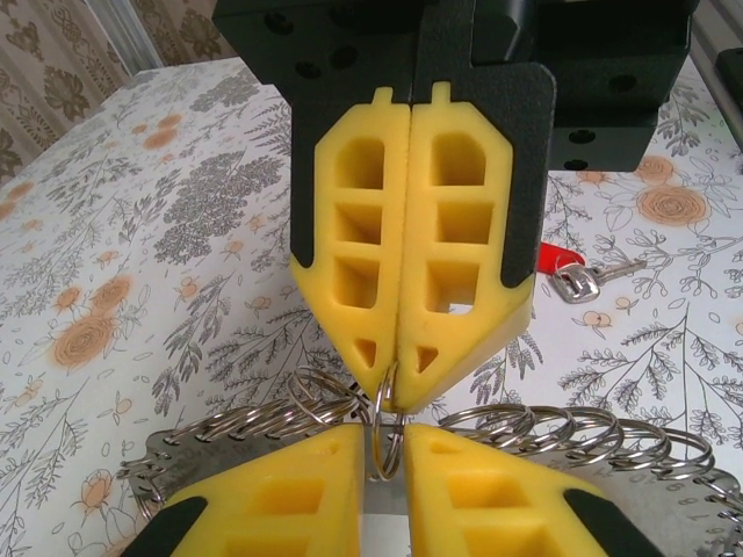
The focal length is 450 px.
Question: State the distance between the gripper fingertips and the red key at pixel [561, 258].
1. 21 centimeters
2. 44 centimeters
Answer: 1

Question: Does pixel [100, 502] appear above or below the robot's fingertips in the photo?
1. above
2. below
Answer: 2

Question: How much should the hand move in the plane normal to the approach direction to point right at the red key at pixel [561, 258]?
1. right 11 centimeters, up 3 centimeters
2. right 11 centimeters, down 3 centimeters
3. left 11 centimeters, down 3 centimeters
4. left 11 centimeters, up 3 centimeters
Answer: 2

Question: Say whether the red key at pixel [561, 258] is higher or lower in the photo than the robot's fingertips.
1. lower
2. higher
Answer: 2

